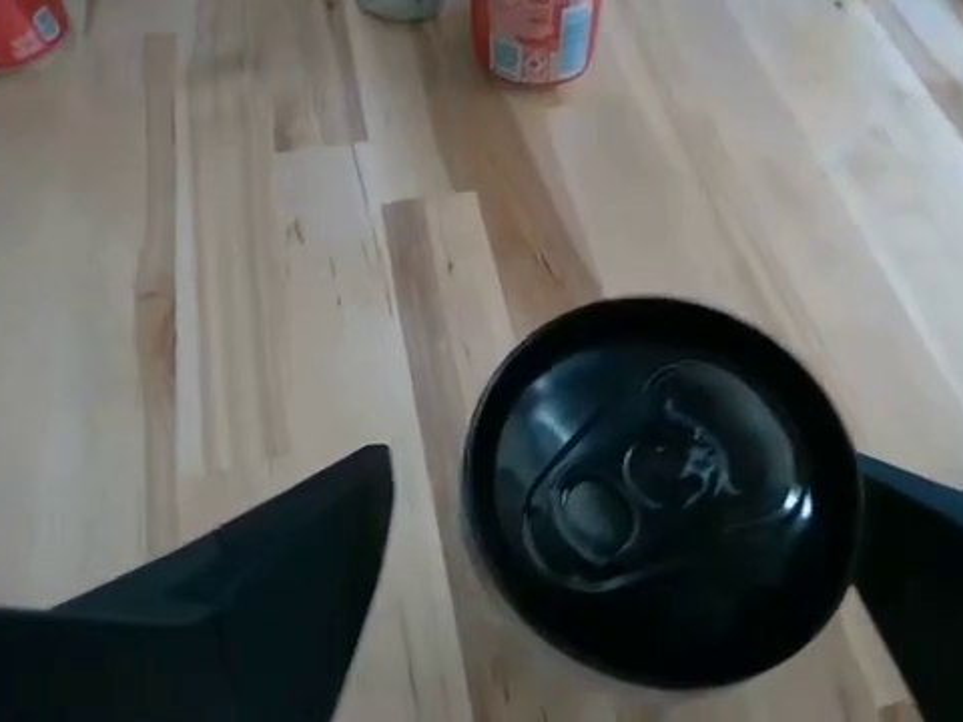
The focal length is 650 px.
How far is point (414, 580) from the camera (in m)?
0.226
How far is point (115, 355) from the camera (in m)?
0.254
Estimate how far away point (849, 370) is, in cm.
28.0
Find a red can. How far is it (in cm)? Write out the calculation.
Location: (532, 33)
Edges: (474, 43), (594, 43)
Size in pixels = 594 - 474 = 120 px
True size ≈ 6.1 cm
Distance from the camera = focal length × true size / size in pixels = 650 × 6.1 / 120 = 33.0 cm
